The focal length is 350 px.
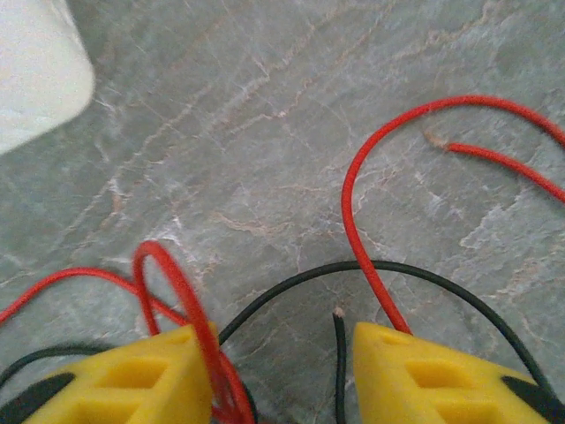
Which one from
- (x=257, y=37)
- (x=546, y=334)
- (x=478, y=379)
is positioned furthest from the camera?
(x=257, y=37)

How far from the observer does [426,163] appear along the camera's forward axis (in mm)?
130

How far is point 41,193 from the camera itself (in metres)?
0.15

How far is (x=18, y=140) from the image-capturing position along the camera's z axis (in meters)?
0.14

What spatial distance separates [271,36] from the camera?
14.1 cm

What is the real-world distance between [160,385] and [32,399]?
2.0cm

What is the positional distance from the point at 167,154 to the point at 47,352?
0.310 ft

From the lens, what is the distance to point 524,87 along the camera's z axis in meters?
0.13

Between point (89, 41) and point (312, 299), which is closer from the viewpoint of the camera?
point (312, 299)

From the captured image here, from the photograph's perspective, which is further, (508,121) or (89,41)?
(89,41)

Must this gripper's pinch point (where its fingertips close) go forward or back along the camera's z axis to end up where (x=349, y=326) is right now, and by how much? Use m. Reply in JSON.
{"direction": "forward", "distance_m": 0.034}

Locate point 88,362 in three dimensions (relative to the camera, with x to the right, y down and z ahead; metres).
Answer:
(-0.039, 0.030, 0.068)

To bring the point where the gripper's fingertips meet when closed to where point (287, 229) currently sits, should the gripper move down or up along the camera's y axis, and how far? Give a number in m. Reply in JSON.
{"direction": "up", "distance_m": 0.027}

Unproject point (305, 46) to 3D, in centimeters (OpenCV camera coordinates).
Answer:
(0.8, -6.6, 13.9)

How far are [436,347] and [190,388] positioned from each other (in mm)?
52

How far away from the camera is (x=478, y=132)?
129 millimetres

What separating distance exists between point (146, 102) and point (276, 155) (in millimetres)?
61

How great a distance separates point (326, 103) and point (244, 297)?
0.269 feet

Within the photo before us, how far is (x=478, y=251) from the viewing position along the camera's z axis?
125 mm

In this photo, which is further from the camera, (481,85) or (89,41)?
(89,41)

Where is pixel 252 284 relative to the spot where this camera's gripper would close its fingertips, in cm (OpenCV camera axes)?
(-1.3, -0.6, 4.0)

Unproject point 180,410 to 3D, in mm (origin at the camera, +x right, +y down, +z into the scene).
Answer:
(-19, 35, 60)

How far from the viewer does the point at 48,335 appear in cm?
14.0

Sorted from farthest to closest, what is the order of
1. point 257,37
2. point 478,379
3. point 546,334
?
point 257,37, point 546,334, point 478,379

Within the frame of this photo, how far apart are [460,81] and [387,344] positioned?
10.6cm

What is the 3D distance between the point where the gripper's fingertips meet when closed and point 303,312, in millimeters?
37

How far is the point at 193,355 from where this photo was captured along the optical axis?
7.1 centimetres
